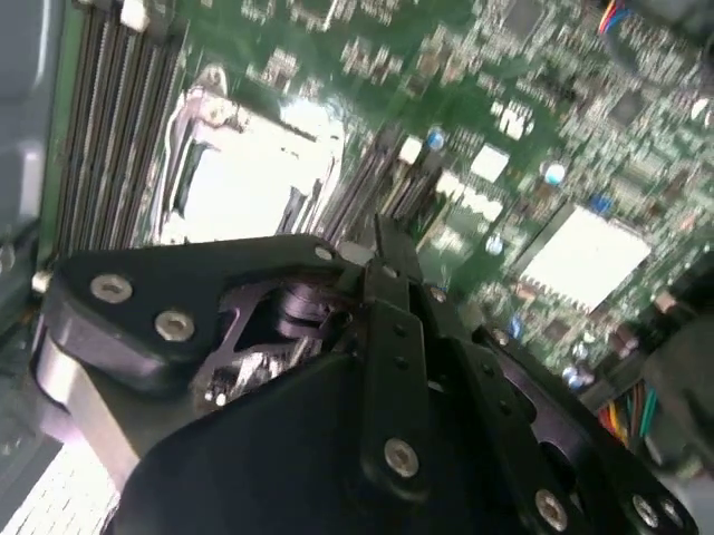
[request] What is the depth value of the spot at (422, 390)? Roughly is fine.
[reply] The spot at (422, 390) sits about 8 cm away.
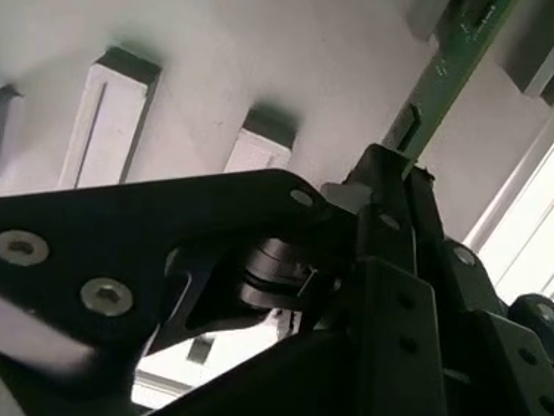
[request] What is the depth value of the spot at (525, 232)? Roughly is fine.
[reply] The spot at (525, 232) sits about 21 cm away.
